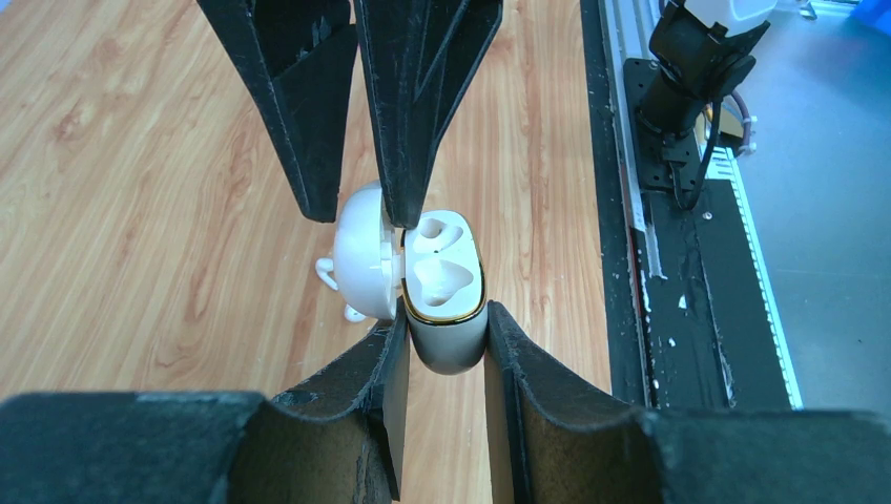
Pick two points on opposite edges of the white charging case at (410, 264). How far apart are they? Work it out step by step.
Actual size ≈ 4.8 cm
Endpoints: (341, 211), (486, 323)
Size in pixels = √((486 − 341)² + (323 − 211)²) = 183 px
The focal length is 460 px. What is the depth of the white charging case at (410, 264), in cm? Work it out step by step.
Distance from the camera = focal length × actual size ÷ size in pixels = 460 × 4.8 ÷ 183 = 12.1 cm
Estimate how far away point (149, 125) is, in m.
0.47
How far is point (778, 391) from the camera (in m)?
0.39
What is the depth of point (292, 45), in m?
0.12
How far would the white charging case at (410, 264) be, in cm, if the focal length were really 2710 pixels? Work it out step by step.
Distance from the camera = focal length × actual size ÷ size in pixels = 2710 × 4.8 ÷ 183 = 71.1 cm
